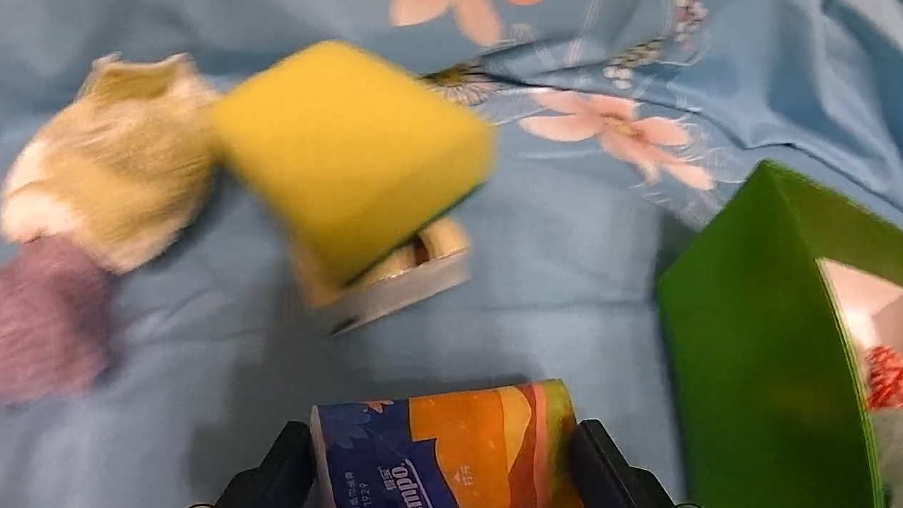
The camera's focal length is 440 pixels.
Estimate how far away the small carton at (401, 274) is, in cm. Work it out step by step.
True span ≈ 5.5 cm
Opposite edges: (300, 291), (468, 263)
Span in pixels = √((468 − 300)² + (291 − 263)²) = 170 px
Distance = focal length × true span ÷ span in pixels = 440 × 5.5 ÷ 170 = 14.2 cm
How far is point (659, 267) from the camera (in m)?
0.160
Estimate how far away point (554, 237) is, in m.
0.166
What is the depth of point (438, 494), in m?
0.097
